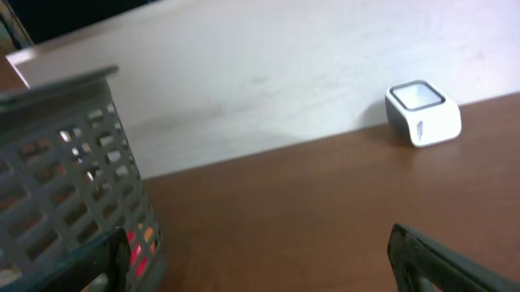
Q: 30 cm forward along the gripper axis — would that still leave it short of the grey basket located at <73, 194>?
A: no
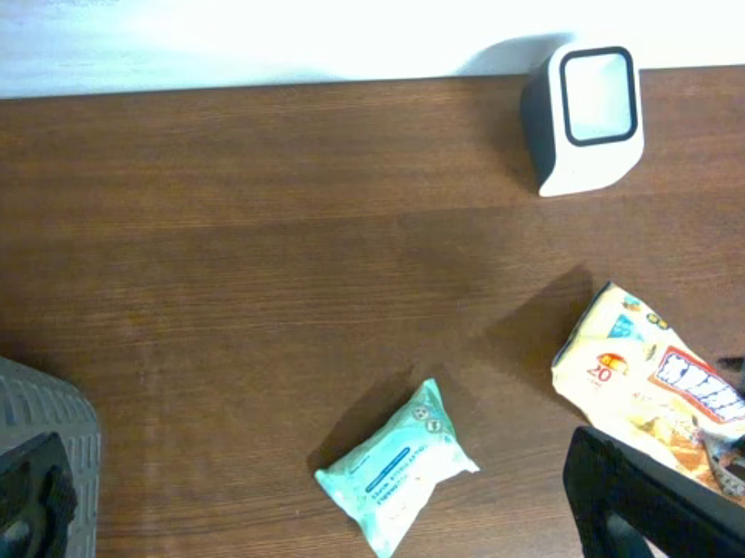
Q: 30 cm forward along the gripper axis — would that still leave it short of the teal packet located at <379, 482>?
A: no
